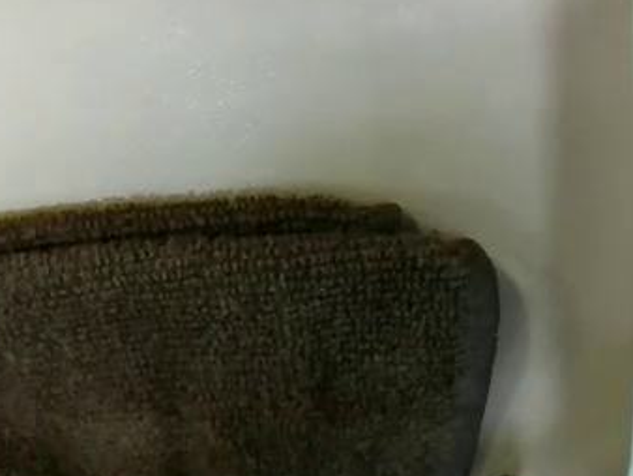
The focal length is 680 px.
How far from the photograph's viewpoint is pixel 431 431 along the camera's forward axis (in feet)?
0.415

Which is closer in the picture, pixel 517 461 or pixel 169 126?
pixel 169 126

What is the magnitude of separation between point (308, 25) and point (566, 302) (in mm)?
70

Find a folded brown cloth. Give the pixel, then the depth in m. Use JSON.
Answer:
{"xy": [107, 383], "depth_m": 0.121}

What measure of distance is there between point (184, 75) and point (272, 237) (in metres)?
0.031

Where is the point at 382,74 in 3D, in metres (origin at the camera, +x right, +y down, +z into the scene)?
(0.011, -0.027, 0.111)

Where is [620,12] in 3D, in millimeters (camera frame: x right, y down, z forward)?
(53, -40, 107)

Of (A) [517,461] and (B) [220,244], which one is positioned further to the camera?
(A) [517,461]

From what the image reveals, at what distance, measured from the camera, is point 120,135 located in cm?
11.3

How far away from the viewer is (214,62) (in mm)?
109

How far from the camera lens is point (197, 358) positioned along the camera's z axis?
119 millimetres

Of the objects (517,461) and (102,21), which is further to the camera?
(517,461)

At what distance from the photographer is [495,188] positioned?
117 mm

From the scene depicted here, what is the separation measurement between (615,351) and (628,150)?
0.041 m

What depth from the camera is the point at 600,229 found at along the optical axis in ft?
0.394

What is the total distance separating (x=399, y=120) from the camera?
113mm

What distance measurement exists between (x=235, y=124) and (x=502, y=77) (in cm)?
4.5

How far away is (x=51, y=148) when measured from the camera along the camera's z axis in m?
0.113
